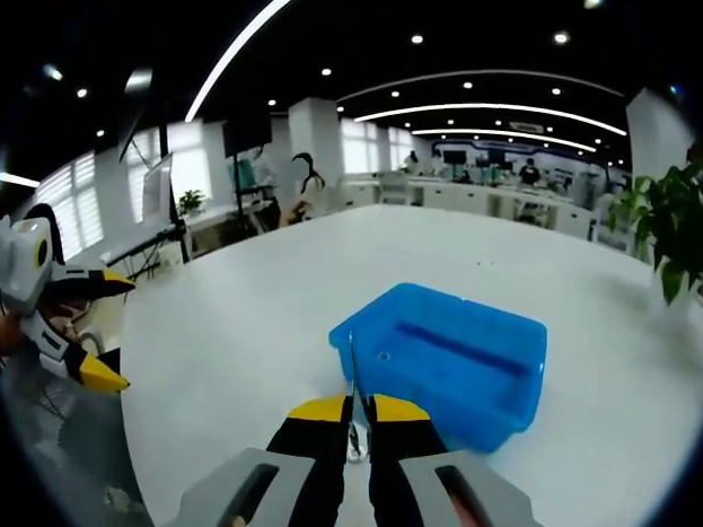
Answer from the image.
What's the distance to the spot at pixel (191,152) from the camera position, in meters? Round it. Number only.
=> 3.34
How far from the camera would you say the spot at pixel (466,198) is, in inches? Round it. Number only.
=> 91
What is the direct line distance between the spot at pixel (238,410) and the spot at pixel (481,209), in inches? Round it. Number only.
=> 104
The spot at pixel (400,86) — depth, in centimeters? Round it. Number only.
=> 340
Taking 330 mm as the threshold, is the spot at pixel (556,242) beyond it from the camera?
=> Yes
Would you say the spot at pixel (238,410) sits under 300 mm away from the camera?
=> Yes
